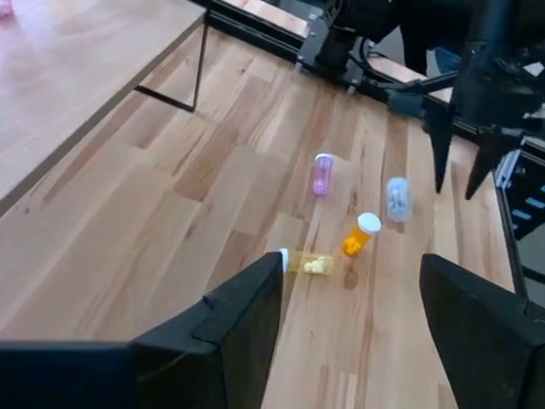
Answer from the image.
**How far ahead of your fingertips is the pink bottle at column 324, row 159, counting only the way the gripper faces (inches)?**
about 17.0 inches

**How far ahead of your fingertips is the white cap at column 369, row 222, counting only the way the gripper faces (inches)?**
about 11.9 inches

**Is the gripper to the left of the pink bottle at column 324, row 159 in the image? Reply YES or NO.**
NO

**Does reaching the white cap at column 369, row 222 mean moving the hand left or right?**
right

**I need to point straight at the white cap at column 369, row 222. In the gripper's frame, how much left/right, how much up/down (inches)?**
1.6 inches to the right, 4.2 inches down

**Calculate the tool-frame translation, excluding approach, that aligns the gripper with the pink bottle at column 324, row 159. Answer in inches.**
0.5 inches to the left, 2.5 inches down

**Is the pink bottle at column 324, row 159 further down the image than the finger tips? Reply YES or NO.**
NO

